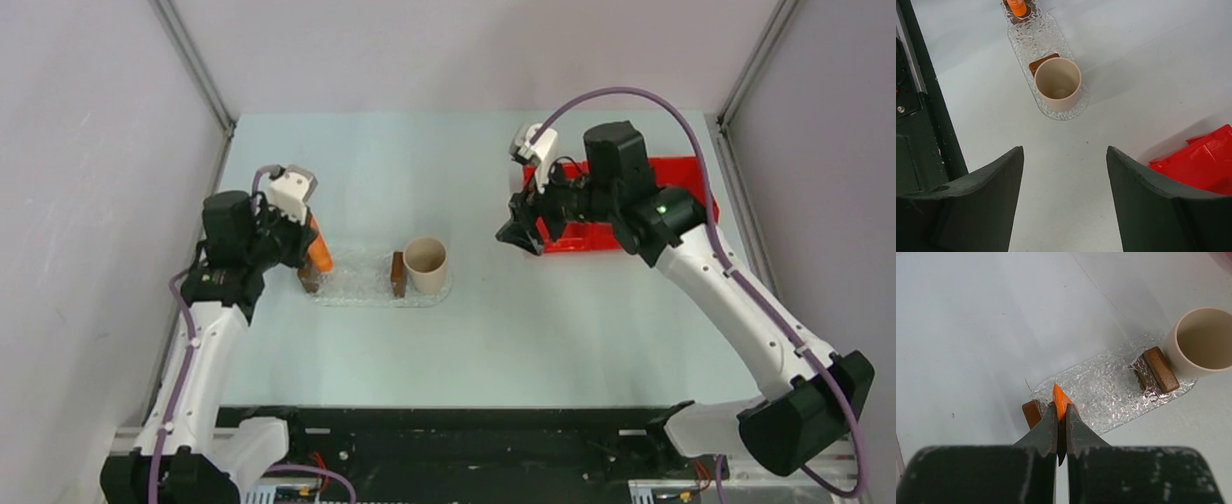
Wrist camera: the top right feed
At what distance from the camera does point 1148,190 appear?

7.5 cm

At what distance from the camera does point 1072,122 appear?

43.3 cm

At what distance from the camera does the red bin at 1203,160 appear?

40.2 cm

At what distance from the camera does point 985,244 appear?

8.3 cm

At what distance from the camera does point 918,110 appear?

44.7 cm

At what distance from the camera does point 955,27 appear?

49.6 cm

